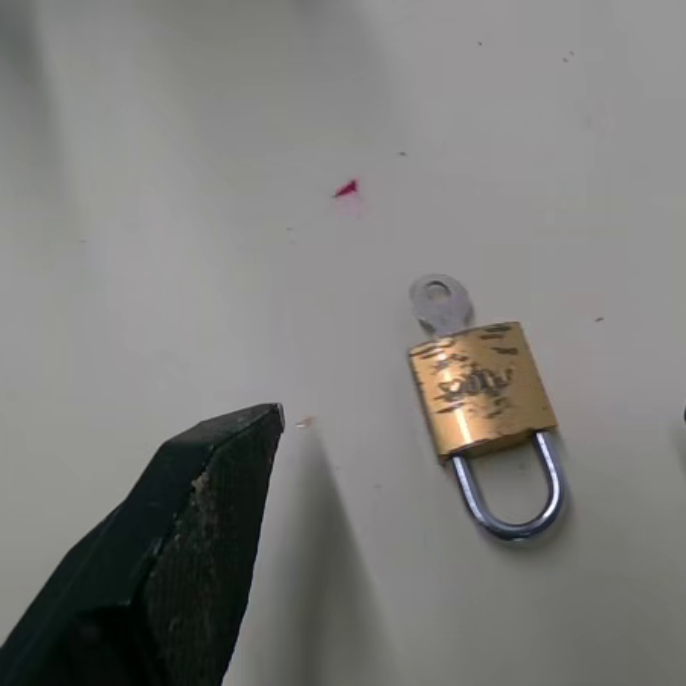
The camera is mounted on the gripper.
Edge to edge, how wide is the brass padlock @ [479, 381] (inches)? 0.9
